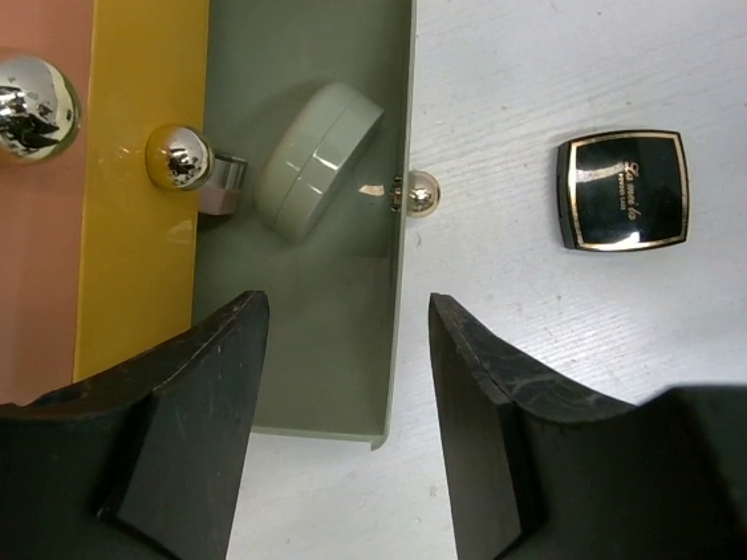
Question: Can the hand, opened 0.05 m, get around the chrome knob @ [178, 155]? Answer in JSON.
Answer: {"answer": true}

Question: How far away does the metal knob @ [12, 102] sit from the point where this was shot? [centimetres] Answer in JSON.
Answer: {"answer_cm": 11.4}

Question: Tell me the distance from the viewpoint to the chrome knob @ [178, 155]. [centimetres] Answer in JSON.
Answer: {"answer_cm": 17.5}

